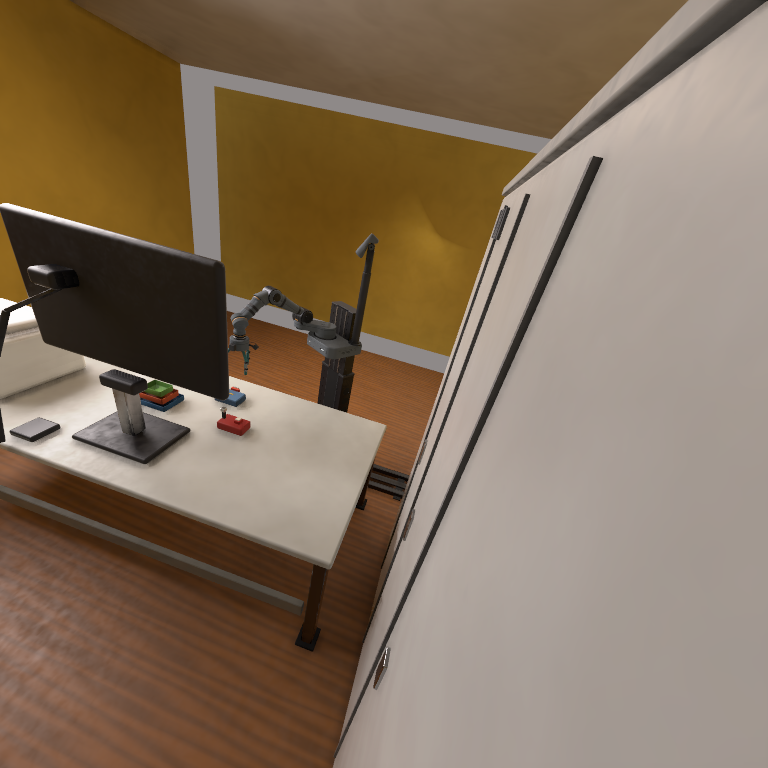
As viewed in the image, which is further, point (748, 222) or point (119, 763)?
point (119, 763)

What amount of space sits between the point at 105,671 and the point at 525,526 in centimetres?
207.1

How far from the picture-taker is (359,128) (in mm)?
4338

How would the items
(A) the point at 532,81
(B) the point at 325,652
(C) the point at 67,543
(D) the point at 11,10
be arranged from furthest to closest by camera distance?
(D) the point at 11,10 → (A) the point at 532,81 → (C) the point at 67,543 → (B) the point at 325,652

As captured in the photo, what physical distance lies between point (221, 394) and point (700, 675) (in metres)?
1.516

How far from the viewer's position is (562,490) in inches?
8.22

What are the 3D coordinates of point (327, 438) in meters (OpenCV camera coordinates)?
(-0.331, 0.319, 1.858)

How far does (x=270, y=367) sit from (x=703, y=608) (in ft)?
13.411

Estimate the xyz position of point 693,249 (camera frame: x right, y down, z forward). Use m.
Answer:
(0.152, -0.066, 0.156)

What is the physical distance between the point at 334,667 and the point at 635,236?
79.99 inches

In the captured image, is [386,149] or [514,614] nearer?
[514,614]

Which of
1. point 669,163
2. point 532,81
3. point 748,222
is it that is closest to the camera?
point 748,222

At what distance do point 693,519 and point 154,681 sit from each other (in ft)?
6.856

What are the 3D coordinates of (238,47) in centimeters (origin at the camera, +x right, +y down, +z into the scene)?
(-133.7, -309.1, 291.6)

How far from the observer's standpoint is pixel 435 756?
0.938 feet

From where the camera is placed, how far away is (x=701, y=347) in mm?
135

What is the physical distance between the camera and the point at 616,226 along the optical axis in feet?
0.798

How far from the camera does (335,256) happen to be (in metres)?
5.157

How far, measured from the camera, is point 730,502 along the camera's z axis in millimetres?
106

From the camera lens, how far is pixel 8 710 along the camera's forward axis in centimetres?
123.0

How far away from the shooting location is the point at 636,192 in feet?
0.750

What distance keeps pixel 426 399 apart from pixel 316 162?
3.803 metres

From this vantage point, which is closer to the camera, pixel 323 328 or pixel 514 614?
pixel 514 614
